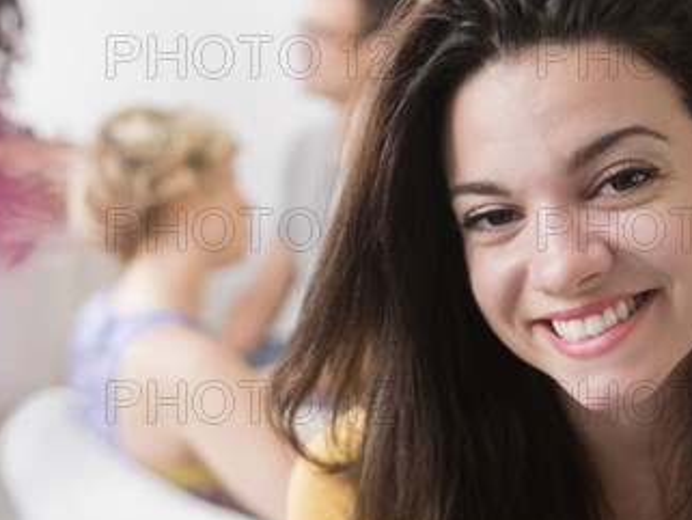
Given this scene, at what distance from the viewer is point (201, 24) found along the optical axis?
1.29 m

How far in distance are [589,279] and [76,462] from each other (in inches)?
26.6

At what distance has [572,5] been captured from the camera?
642 millimetres

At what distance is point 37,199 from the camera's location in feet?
3.91

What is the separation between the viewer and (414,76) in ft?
2.17

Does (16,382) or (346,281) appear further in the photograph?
(16,382)

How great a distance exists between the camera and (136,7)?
1.28 meters

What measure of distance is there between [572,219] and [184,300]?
62 centimetres

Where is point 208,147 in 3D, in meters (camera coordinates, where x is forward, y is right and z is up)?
(1.25, -0.14, 0.12)

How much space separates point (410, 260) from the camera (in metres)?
0.70

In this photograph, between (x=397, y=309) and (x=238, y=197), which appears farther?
(x=238, y=197)

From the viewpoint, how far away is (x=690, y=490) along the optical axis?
73 centimetres

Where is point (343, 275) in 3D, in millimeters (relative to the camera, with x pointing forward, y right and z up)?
(692, -1, -9)

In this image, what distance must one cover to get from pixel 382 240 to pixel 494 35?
127mm

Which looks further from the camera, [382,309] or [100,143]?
[100,143]

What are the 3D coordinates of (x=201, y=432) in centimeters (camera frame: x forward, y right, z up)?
(113, -13, -16)

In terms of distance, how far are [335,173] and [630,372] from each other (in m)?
0.59

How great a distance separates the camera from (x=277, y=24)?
129cm

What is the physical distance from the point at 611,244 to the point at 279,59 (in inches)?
27.8

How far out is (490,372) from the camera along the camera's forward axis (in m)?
0.75

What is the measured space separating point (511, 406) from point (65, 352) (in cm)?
62
